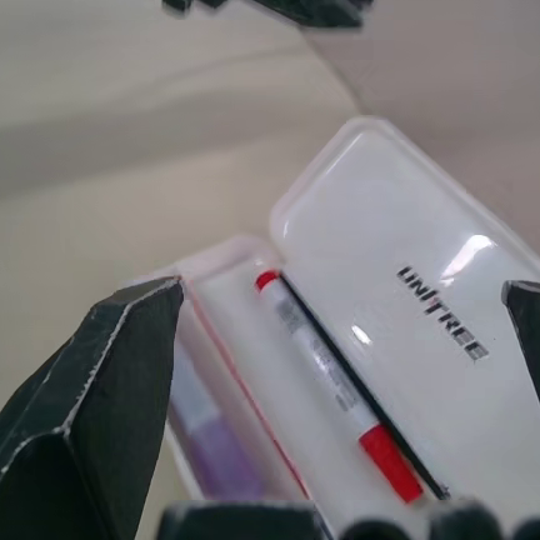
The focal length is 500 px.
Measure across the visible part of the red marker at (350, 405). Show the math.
Physical size ~ 12.8 cm
Edges: (260, 275), (415, 498)
Apparent size = sqrt((415 - 260)**2 + (498 - 275)**2) = 272 px
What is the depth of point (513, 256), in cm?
20.8
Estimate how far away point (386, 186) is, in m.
0.246
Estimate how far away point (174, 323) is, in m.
0.094
